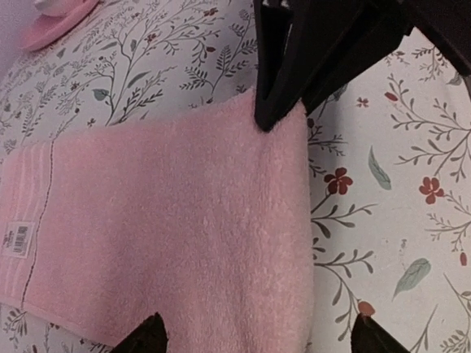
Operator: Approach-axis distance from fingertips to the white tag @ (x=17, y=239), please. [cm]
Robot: 8.0 cm
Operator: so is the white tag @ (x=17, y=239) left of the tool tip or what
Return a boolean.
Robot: True
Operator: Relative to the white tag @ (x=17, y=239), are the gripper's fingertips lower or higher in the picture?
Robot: Lower
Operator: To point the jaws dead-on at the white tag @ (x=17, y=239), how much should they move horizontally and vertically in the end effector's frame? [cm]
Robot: Left by 21.3 cm; down by 2.8 cm
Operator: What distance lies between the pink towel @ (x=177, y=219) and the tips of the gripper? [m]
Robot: 0.092 m
